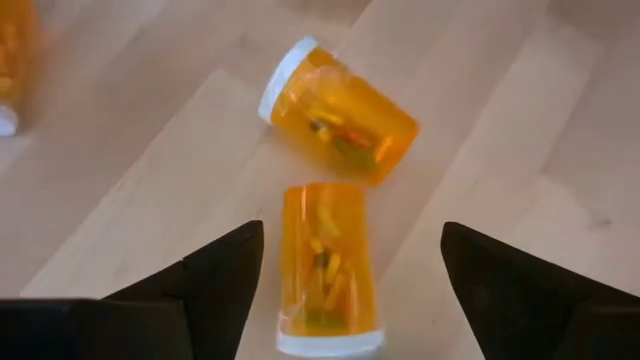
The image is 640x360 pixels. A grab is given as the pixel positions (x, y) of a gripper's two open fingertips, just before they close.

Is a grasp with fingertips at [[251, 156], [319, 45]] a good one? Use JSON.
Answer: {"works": true}

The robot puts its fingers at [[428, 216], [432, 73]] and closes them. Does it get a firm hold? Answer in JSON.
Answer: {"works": false, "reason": "slips"}

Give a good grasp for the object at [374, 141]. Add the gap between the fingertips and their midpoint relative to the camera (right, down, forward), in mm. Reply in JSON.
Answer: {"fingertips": [[326, 201], [345, 55]], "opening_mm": 82, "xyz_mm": [7, -31, 169]}

